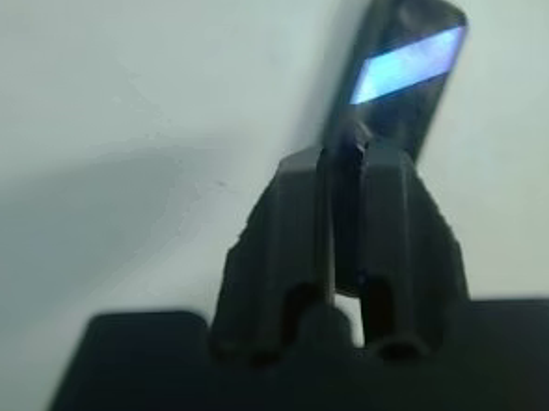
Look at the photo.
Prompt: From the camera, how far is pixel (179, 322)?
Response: about 6.6 centimetres

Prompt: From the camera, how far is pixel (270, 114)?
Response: about 15.9 centimetres

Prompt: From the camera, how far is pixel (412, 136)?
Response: about 15.9 centimetres

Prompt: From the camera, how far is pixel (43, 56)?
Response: about 14.1 centimetres

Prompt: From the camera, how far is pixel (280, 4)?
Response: about 15.3 centimetres

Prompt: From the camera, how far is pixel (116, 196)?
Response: about 15.3 centimetres

